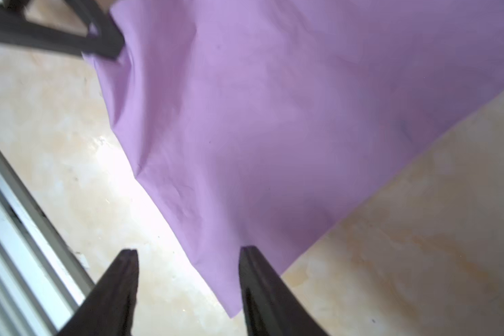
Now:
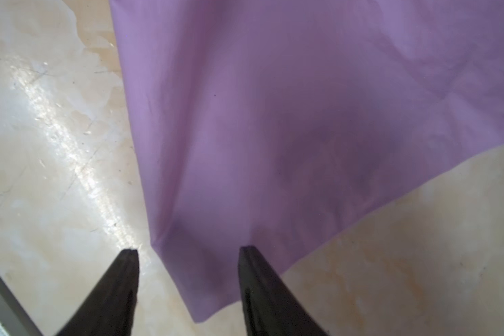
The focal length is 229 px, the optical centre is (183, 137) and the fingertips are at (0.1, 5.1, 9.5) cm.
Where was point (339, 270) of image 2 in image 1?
[365, 256]
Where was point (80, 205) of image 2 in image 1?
[134, 226]
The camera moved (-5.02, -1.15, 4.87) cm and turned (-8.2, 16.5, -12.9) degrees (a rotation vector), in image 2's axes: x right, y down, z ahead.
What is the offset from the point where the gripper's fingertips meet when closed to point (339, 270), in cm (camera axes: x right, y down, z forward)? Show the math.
Match in image 1: (365, 256)
Lens distortion: small
Corrected for the turn = (365, 256) rotated by (8.2, -16.5, 12.9) degrees = (248, 227)
Parallax in x = 248 - 339 = -91 px
Pixels from centre = 248 - 183 = 65 px
Depth = (focal length * move right - pixels from centre * move ahead) / parallax = (229 * (-5.02) - 65 * 4.87) / (-91) = (-1149.58 - 316.55) / (-91) = -1466.13 / (-91) = 16.1 cm
Right of the camera: about 10.9 cm
Down from the camera: about 8.7 cm
Offset = (right, down, depth) - fingertips = (10.9, 8.7, 16.1) - (0.1, 5.1, 9.5) = (10.8, 3.6, 6.6) cm
Between the fingers? no
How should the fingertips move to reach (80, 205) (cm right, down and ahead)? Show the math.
Match in image 1: (134, 226)
Lens distortion: small
Corrected for the turn = (134, 226) rotated by (8.2, -16.5, 12.9) degrees = (45, 177)
Parallax in x = 45 - 80 = -35 px
Pixels from centre = 45 - 183 = -138 px
Depth = (focal length * move right - pixels from centre * move ahead) / parallax = (229 * (-5.02) - (-138) * 4.87) / (-35) = (-1149.58 - (-672.06)) / (-35) = -477.52 / (-35) = 13.6 cm
Right of the camera: about -6.2 cm
Down from the camera: about 3.8 cm
Offset = (right, down, depth) - fingertips = (-6.2, 3.8, 13.6) - (0.1, 5.1, 9.5) = (-6.3, -1.3, 4.1) cm
Between the fingers? no
